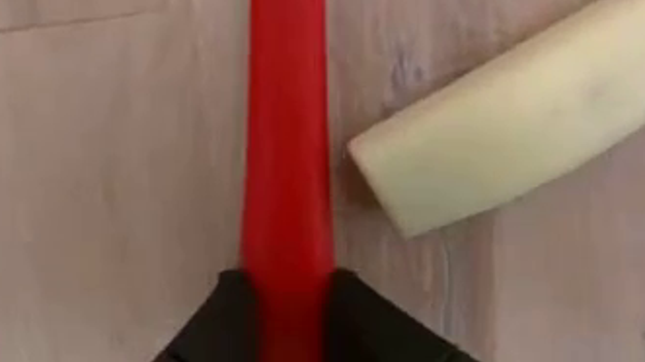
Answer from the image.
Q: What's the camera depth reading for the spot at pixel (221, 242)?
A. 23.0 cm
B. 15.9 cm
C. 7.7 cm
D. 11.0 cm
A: D.
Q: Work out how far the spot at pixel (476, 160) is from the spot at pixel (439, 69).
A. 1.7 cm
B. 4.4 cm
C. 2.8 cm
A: A.
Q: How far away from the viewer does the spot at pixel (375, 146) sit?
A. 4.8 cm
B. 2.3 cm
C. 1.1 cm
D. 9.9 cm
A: D.
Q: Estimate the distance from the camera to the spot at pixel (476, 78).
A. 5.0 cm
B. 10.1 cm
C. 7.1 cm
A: B.
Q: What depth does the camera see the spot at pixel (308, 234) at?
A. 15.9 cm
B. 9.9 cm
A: B.
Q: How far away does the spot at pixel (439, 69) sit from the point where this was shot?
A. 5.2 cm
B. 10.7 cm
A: B.
